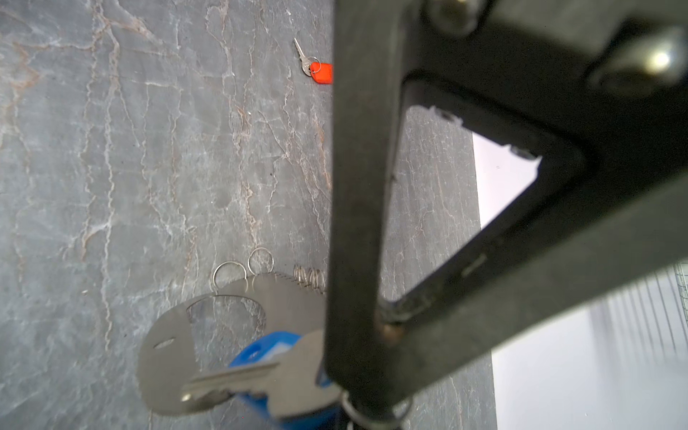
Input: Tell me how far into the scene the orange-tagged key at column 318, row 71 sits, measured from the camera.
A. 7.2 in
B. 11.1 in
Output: B
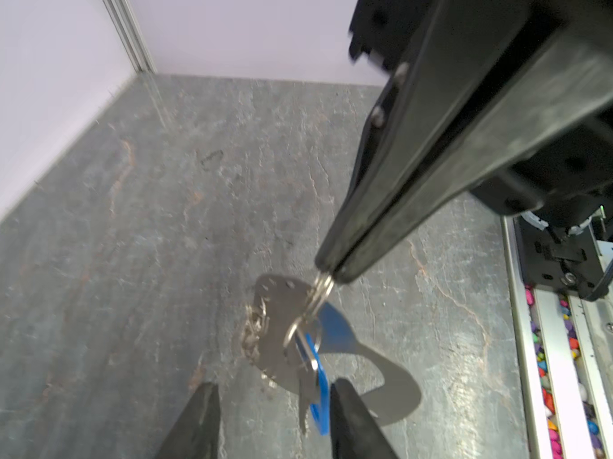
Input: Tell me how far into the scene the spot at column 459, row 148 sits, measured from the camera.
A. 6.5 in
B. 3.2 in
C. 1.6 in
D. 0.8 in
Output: B
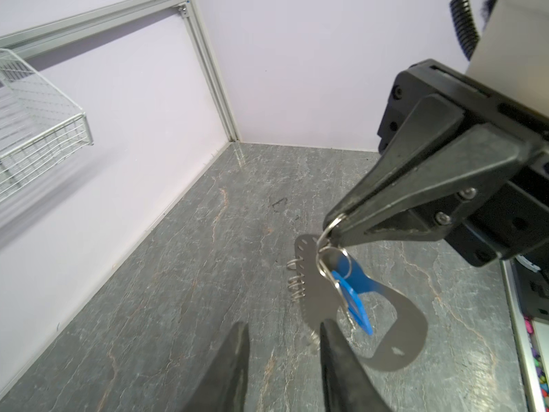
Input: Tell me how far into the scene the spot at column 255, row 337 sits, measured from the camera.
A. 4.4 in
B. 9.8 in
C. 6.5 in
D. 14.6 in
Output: D
